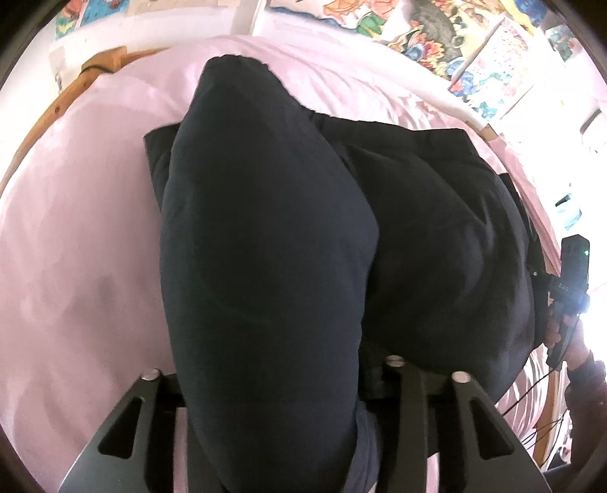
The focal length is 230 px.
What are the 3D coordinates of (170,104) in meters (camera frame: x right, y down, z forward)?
(-0.148, -0.166, 0.184)

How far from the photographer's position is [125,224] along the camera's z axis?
0.136 meters

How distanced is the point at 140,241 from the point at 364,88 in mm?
423

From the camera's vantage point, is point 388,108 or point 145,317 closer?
point 145,317

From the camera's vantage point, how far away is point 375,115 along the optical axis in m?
0.324

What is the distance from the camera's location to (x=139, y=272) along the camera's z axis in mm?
133

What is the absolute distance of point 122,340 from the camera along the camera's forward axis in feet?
0.368

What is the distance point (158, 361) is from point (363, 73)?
1.845ft

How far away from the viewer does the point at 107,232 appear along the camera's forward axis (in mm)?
124

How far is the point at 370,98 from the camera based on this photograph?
1.087 feet

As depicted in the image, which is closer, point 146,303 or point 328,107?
point 146,303

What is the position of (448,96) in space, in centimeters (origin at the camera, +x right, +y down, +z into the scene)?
(44.3, -49.1, 48.9)

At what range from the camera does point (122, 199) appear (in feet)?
0.452

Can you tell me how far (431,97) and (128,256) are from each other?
0.789m

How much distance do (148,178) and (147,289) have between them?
0.306ft

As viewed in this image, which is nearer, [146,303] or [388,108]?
[146,303]

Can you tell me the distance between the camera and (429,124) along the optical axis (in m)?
0.409

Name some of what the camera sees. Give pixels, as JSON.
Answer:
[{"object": "smooth pale pink sheet", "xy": [76, 265]}]
